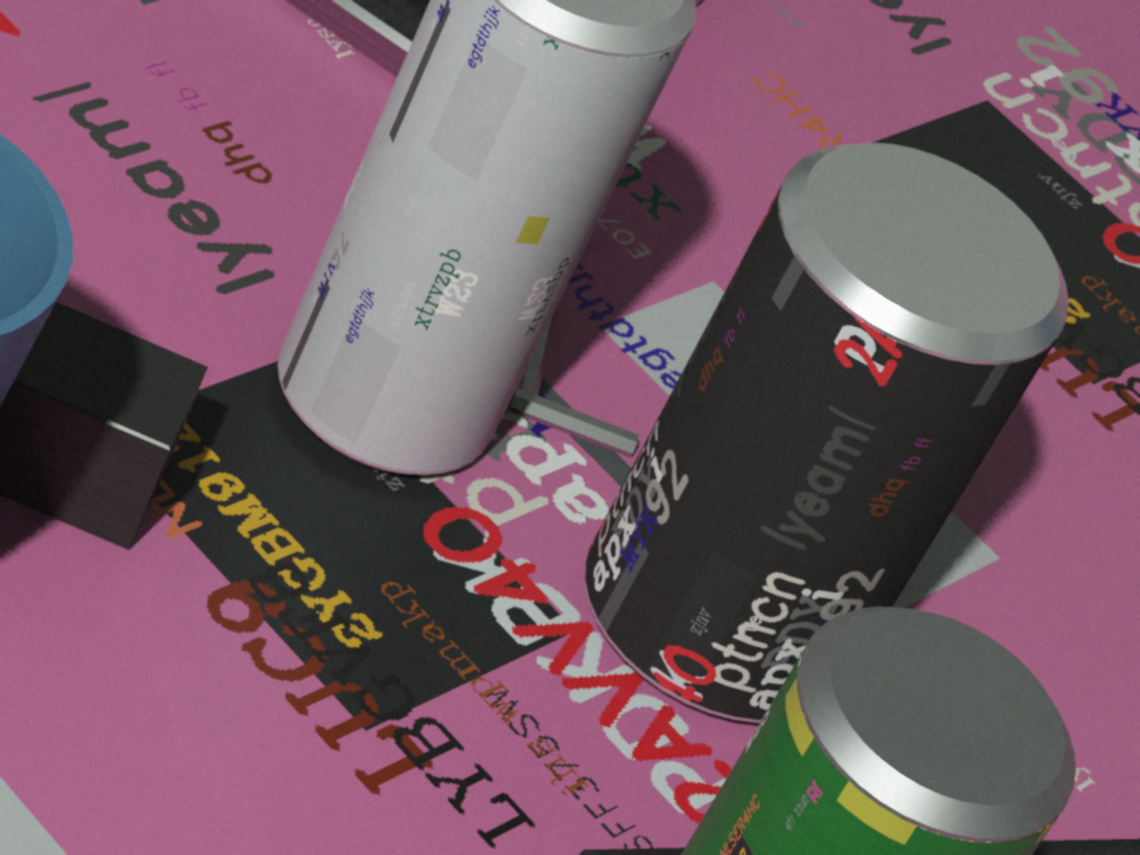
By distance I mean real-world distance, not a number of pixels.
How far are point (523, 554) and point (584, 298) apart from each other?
0.323 ft

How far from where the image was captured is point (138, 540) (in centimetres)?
78.4

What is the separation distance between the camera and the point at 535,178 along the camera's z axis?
76.8 centimetres

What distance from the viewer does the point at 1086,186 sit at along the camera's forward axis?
1.023 m

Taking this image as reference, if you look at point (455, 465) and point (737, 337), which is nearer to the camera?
point (737, 337)

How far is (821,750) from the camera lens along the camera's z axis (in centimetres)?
62.0

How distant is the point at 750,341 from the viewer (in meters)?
0.757

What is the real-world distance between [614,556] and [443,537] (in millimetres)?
41

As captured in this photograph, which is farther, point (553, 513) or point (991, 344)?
point (553, 513)

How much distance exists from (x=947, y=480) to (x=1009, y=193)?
255 millimetres

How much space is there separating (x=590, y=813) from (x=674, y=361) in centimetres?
15.9

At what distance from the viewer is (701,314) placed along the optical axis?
915mm

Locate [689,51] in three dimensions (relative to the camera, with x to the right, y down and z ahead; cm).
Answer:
(3.3, -10.3, 99.9)

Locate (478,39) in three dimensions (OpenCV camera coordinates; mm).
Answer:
(-19, -81, 753)

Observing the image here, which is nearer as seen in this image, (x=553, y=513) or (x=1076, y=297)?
(x=553, y=513)

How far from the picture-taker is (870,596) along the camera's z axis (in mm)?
788

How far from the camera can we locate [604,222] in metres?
0.928
